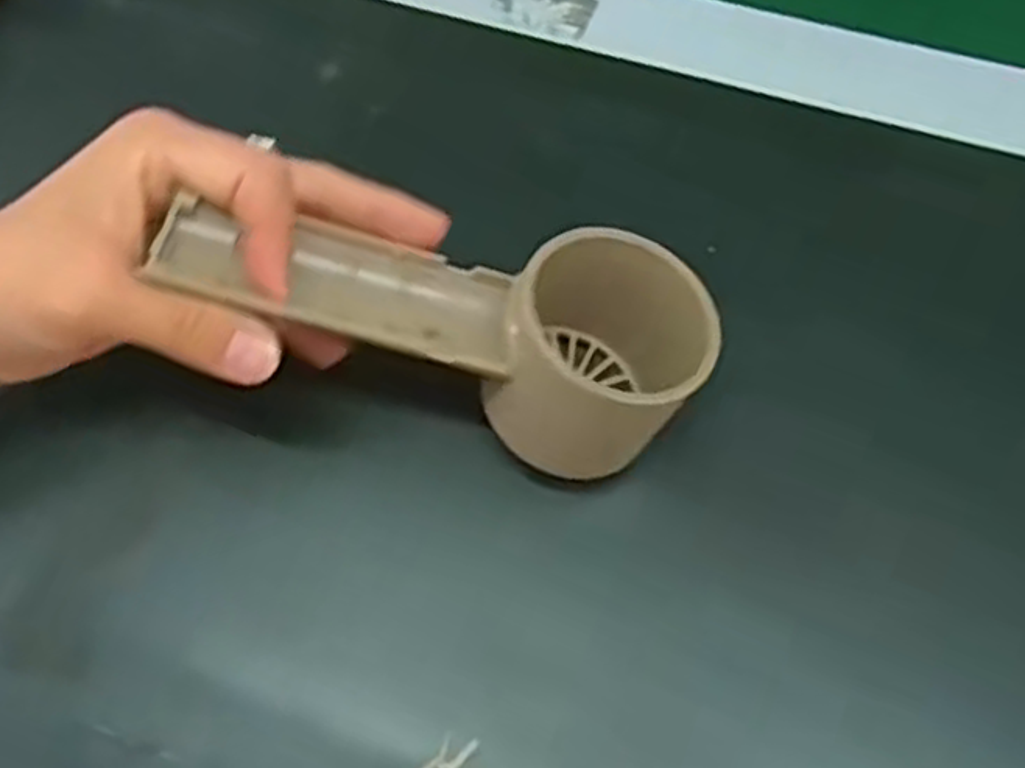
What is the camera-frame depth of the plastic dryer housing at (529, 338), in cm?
32.1
